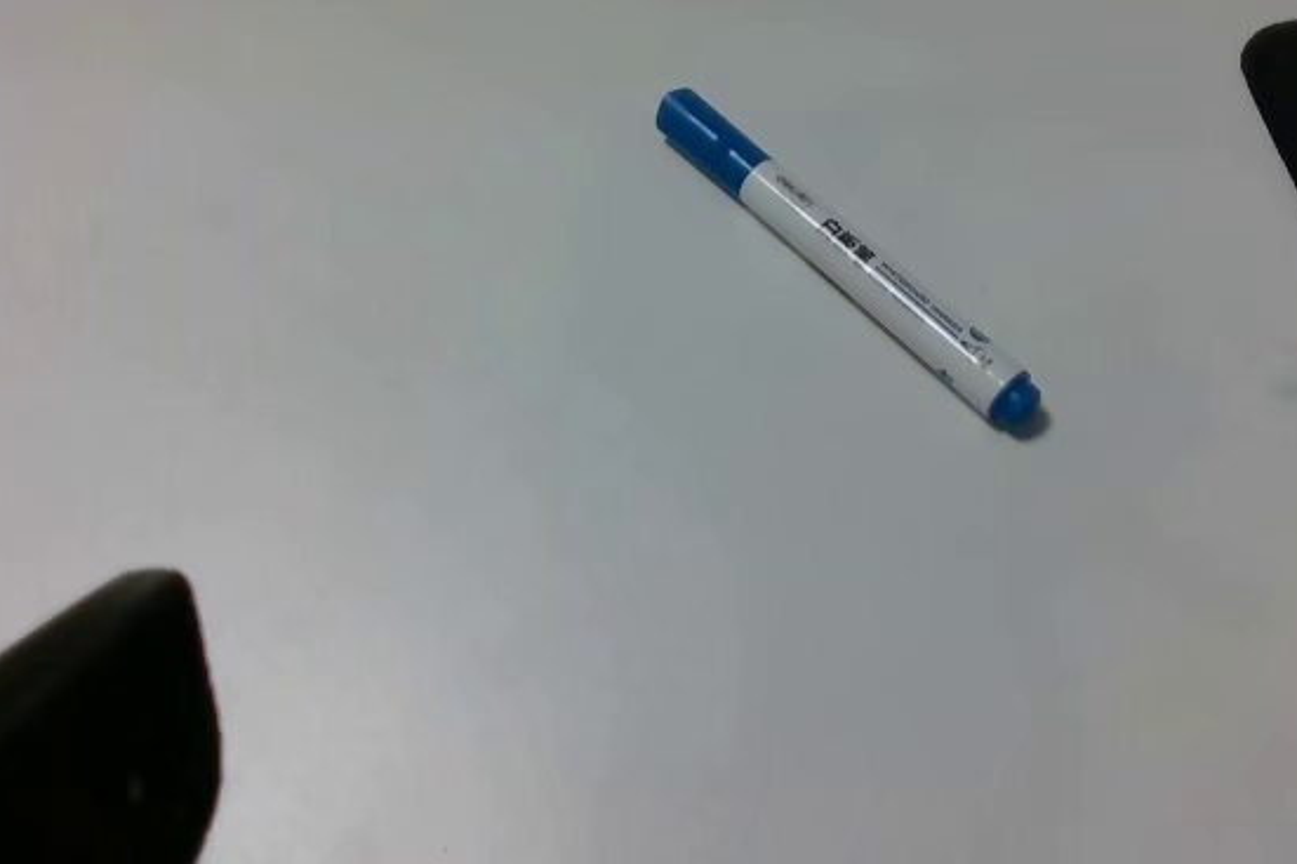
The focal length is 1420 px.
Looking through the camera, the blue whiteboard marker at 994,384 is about 0.36 meters away.
